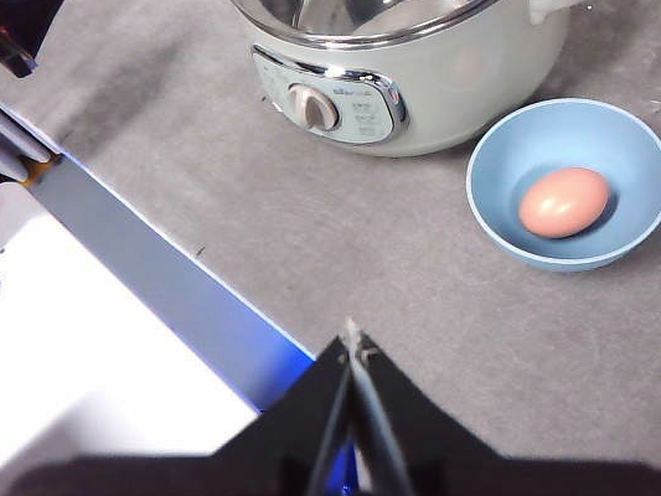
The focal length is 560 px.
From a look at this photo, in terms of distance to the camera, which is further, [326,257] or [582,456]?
[326,257]

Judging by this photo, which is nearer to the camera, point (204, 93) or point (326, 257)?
point (326, 257)

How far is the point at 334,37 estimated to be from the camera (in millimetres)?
335

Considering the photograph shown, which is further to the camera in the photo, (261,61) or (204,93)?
(204,93)

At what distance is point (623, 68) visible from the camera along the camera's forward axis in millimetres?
424

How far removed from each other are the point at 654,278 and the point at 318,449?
1.132ft

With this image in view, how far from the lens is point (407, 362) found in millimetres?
378

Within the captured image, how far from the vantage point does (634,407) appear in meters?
0.328

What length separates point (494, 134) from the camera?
14.58 inches

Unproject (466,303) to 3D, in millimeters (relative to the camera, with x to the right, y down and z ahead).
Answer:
(94, 38, 383)

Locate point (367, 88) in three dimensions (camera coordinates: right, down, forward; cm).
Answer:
(2.3, -10.0, 34.9)

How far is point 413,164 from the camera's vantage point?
0.442 m

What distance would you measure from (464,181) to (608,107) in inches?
4.37

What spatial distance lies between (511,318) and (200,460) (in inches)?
13.43

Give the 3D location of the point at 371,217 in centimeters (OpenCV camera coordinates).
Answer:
(3.2, -2.4, 43.2)

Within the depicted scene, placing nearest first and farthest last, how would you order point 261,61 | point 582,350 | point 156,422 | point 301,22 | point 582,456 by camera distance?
point 582,456 → point 582,350 → point 261,61 → point 156,422 → point 301,22

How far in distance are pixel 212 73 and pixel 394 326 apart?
0.316 m

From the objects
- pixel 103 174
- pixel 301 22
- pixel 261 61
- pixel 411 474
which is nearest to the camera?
pixel 411 474

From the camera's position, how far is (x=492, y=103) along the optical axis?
383 millimetres

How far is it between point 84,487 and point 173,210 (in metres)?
0.452

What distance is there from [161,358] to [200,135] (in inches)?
8.06

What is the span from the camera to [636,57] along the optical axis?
425 mm

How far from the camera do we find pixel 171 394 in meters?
0.422
